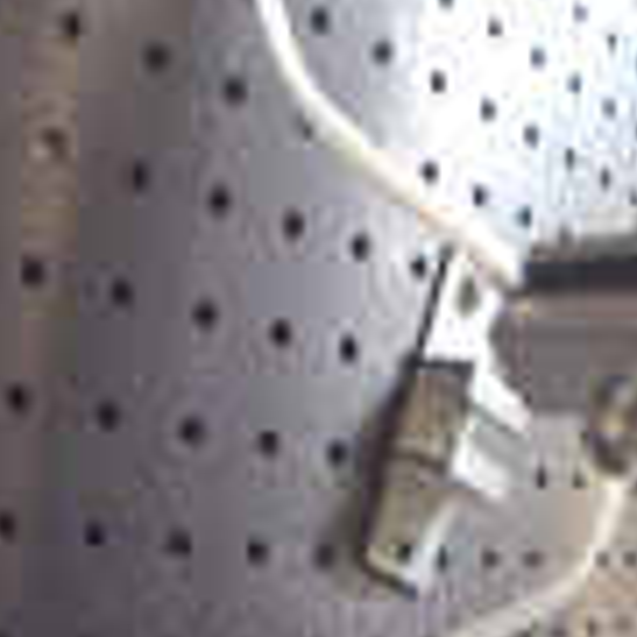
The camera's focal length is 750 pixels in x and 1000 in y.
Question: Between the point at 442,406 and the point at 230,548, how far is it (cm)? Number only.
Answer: 7.7

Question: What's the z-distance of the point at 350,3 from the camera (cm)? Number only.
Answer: 23.2

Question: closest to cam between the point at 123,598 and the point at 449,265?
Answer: point at 123,598

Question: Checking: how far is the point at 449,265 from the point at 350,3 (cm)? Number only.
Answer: 7.5

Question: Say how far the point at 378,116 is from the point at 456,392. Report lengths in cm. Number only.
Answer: 7.1

